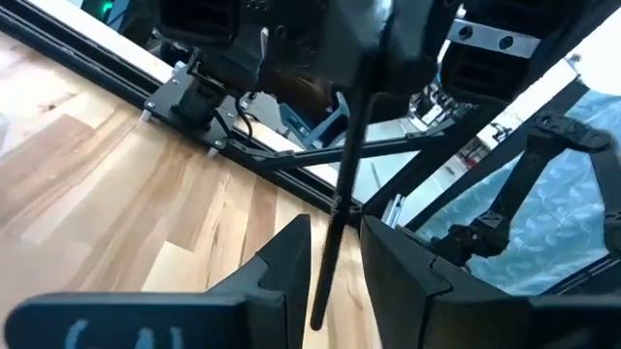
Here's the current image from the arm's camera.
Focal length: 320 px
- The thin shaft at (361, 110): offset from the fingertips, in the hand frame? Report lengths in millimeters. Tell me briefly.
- 3 millimetres to the right, 43 millimetres up and 8 millimetres back to get there.
